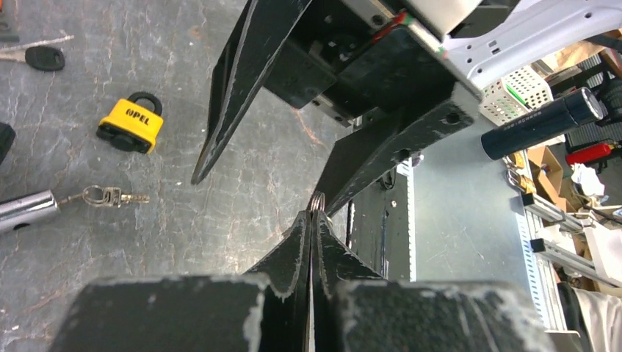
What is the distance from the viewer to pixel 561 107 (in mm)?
601

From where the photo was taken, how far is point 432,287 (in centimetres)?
3.3

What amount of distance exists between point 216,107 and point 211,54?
27.1 cm

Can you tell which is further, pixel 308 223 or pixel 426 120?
pixel 426 120

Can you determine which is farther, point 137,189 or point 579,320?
point 579,320

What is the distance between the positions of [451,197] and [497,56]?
0.953 ft

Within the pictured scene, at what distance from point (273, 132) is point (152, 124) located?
15.4cm

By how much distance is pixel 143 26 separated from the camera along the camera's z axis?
0.379 m

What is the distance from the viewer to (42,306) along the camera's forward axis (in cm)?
25.0

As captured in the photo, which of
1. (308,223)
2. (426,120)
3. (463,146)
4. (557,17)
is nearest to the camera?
(308,223)

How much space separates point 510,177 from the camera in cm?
74.6

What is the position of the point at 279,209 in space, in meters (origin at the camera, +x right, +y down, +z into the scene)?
(-0.039, 0.041, 0.393)

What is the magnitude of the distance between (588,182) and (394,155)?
308.0 centimetres

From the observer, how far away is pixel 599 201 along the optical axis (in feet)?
7.618

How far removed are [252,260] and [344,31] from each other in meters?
0.268

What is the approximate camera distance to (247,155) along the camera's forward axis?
39.4 centimetres

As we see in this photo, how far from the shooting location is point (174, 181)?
33.6 cm

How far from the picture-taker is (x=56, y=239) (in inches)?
10.55

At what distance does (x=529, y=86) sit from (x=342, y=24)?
3.098 ft

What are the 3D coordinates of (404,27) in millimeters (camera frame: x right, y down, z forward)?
(41, -64, 136)

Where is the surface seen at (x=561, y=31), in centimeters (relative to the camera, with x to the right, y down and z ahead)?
(27.4, -15.8, 34.1)

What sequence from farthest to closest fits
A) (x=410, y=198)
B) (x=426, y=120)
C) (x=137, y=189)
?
(x=410, y=198) > (x=137, y=189) > (x=426, y=120)

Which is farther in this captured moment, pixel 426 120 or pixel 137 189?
pixel 137 189
